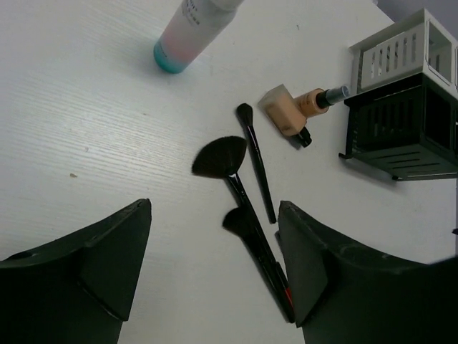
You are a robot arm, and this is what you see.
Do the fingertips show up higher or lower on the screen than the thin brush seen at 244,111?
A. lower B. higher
A
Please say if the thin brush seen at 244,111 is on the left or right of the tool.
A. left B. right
B
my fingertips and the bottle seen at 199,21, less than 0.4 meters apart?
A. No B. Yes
B
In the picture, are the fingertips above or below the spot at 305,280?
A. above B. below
A
